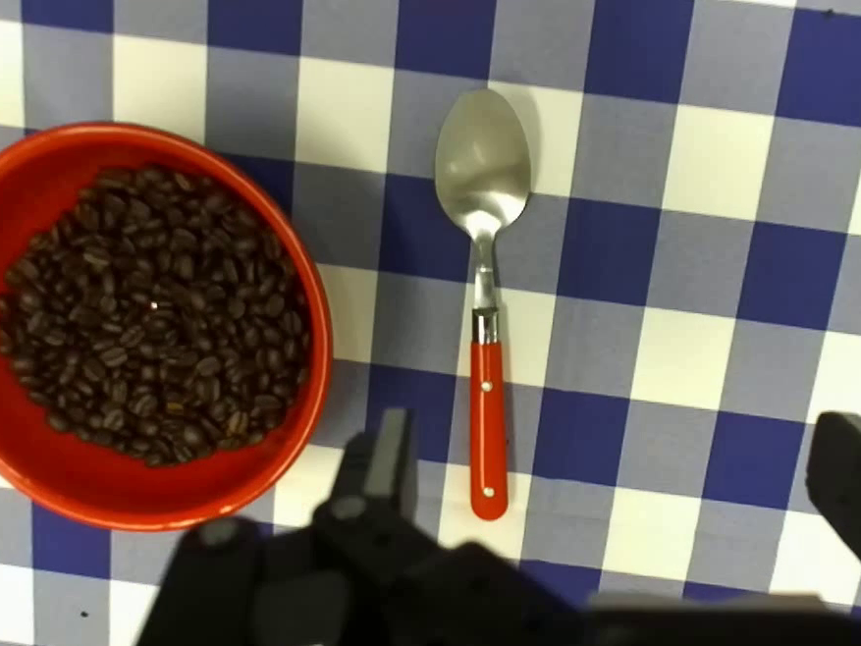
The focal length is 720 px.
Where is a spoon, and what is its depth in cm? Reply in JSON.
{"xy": [480, 153], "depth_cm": 29.7}
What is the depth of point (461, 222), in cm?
31.0
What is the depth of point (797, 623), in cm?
9.6
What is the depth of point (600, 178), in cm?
30.8
